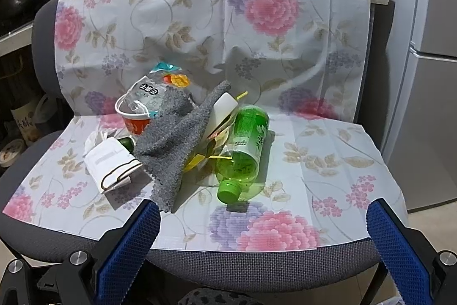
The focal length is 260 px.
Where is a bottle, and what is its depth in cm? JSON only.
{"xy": [237, 173], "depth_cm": 39.1}
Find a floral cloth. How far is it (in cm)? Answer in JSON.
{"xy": [281, 26], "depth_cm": 49.8}
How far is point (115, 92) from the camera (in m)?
0.549
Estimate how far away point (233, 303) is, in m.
0.280
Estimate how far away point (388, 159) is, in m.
0.667
